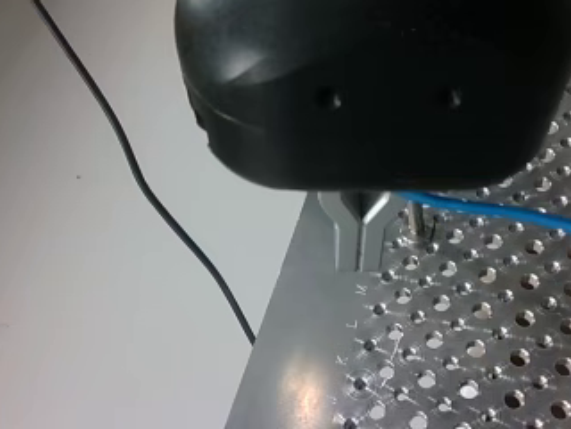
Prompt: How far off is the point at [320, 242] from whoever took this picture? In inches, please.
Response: approximately 12.3 in

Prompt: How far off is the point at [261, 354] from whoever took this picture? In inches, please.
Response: approximately 11.3 in

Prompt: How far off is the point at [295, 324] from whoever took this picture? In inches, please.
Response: approximately 11.4 in

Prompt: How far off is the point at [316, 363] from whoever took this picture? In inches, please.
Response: approximately 10.9 in

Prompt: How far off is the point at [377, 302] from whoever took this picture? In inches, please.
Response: approximately 11.2 in

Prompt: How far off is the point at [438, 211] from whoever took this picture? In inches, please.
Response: approximately 11.9 in

